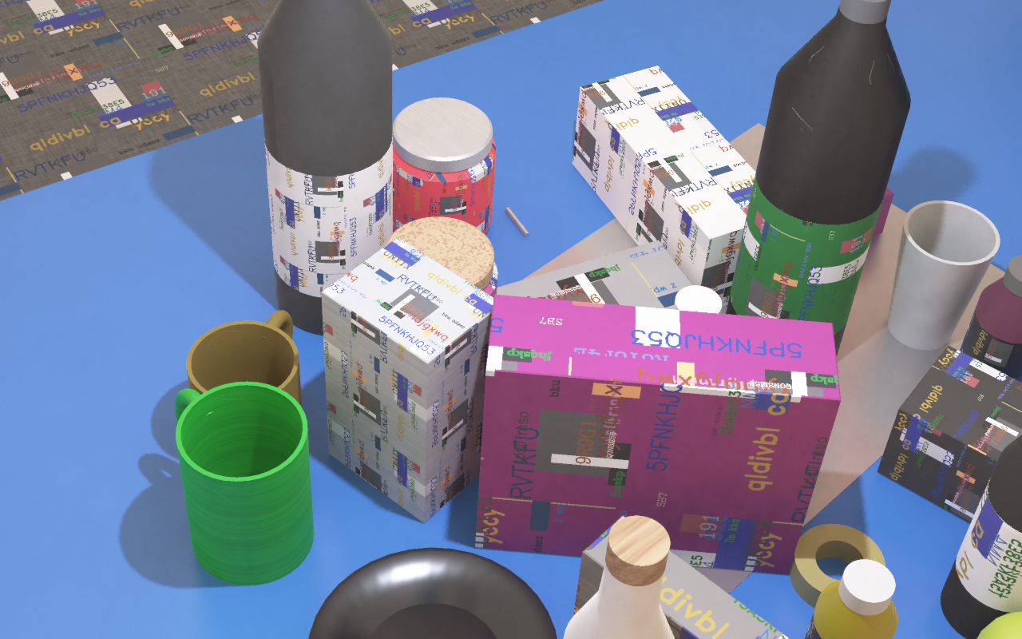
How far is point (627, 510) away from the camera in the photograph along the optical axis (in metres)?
0.997

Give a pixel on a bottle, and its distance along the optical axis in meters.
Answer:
(822, 172), 1.015 meters

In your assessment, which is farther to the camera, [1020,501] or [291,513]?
[291,513]

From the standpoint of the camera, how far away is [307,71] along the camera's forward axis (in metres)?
0.997

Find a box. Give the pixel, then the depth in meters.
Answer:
(406, 376), 0.960 meters

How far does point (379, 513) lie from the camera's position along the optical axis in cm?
105.3

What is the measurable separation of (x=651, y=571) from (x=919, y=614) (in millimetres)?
335

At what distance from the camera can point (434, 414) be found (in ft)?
3.208

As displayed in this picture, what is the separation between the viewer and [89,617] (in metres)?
0.984

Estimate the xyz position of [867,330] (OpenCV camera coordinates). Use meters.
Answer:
(0.272, 0.008, 1.198)

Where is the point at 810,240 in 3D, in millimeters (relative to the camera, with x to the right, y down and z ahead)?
(202, -53, 1057)

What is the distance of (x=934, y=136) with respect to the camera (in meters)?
1.370

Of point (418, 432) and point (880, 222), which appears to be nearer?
point (418, 432)

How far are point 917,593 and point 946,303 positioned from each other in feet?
0.743

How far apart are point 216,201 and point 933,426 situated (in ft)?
1.920

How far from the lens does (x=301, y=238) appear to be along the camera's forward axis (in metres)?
1.099

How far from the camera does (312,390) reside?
1126mm

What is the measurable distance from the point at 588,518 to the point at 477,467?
0.100 meters

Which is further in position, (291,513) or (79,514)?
(79,514)
